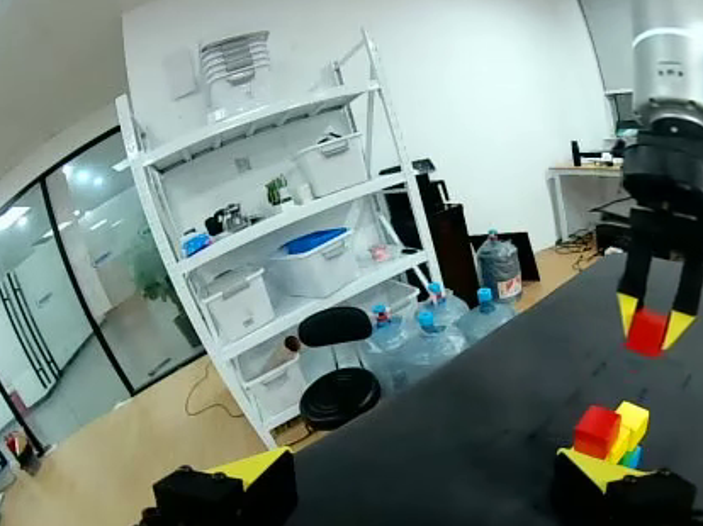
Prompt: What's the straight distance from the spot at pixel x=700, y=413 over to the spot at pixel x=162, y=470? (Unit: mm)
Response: 2332

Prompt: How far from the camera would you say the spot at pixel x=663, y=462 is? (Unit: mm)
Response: 218

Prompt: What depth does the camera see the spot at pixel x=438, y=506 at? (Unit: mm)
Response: 303

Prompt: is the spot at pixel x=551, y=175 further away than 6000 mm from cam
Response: no

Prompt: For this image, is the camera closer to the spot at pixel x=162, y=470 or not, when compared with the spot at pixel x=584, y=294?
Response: no

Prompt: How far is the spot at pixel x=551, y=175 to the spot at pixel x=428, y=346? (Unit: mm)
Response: 2074

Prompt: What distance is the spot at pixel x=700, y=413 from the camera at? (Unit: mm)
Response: 239

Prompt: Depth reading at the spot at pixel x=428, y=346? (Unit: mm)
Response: 1313

